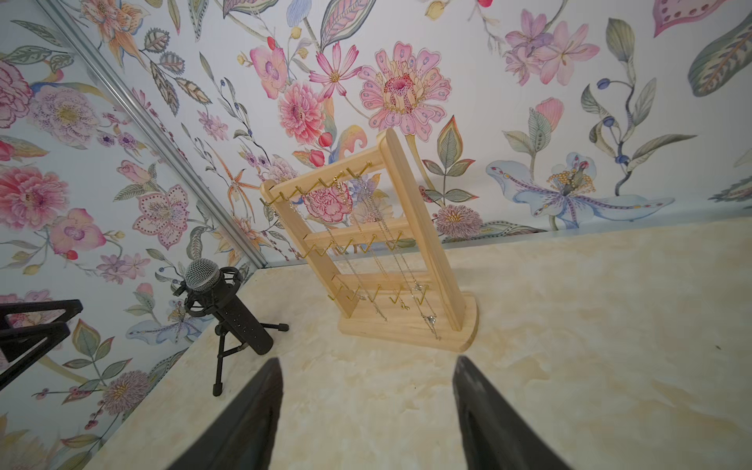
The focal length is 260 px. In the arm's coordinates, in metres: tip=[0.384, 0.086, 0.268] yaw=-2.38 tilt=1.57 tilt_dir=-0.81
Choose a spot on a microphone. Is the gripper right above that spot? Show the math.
Microphone: at (210, 284)
Where the gripper would land: below the picture
Error right in the picture ≈ -0.325 m
Error up in the picture ≈ 0.291 m
Picture right, in the arm's axes = (cos(yaw), sin(yaw)) = (cos(-2.38), sin(-2.38)) = (-0.724, -0.690)
Picture up, in the arm's axes = (-sin(yaw), cos(yaw)) = (0.690, -0.724)
Move = error right × picture right + error up × picture up = -0.325 × (-0.724, -0.690) + 0.291 × (0.690, -0.724) = (0.436, 0.014) m
New position = tip + move = (0.384, 0.086) + (0.436, 0.014) = (0.820, 0.100) m
Length of the move = √(0.436² + 0.014²) = 0.436 m
Lined up (within 0.02 m)? 0.436 ≥ 0.02, so no
